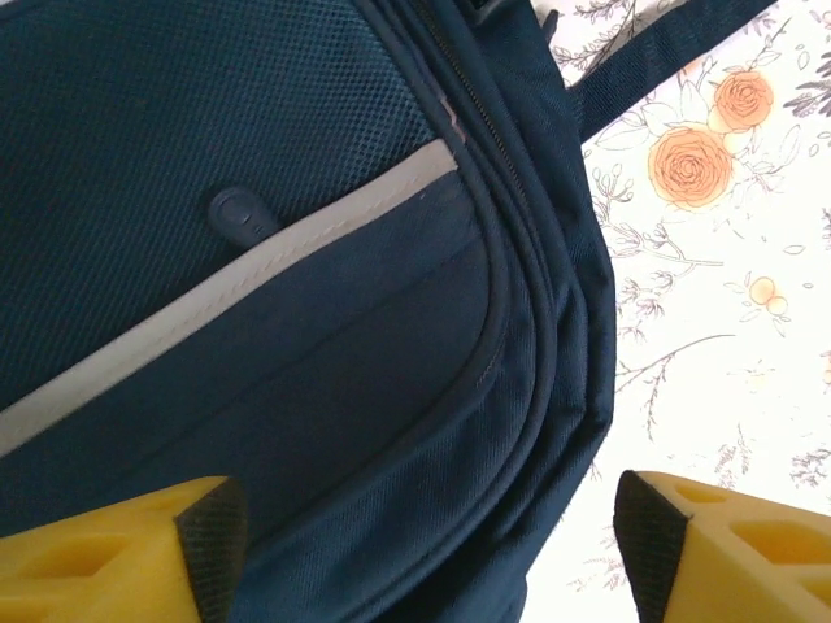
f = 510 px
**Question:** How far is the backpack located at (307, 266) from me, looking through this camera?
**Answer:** 0.128 m

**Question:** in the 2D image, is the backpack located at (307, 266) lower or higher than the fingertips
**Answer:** higher

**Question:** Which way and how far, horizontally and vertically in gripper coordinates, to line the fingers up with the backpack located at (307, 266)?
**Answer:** left 0.031 m, then up 0.026 m

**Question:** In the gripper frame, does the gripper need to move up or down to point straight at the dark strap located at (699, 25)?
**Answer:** up

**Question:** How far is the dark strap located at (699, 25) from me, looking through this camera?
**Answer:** 0.224 m

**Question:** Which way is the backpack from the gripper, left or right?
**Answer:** left

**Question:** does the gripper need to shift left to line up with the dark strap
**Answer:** nope

